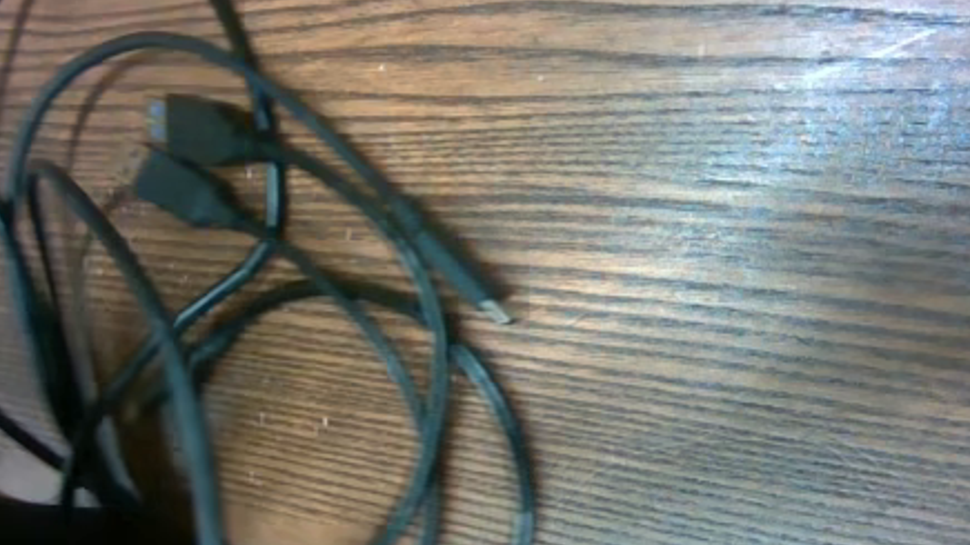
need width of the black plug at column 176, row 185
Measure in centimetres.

1.5 cm

